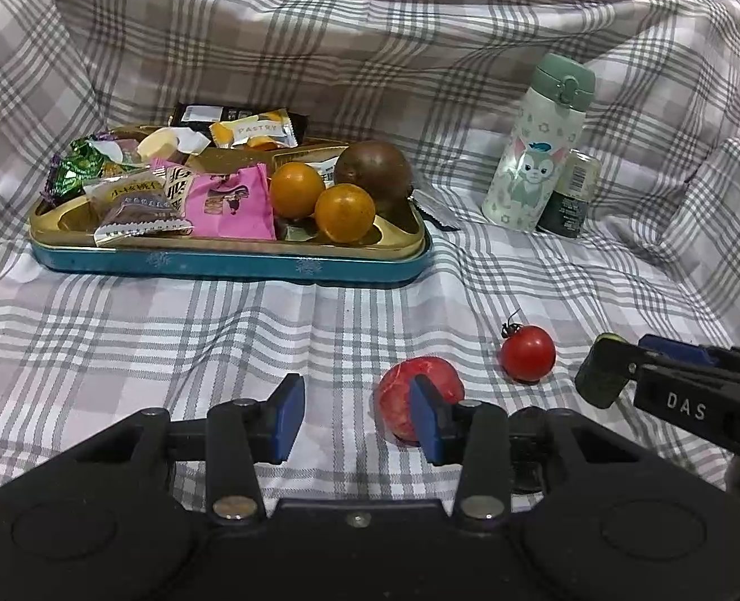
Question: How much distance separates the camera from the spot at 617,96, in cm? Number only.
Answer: 36.5

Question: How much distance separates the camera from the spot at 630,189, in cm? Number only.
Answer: 42.9

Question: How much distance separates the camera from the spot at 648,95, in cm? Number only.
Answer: 35.6

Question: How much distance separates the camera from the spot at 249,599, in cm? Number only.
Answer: 4.2

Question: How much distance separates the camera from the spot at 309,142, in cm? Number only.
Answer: 40.7

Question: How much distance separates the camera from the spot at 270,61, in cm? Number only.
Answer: 34.7

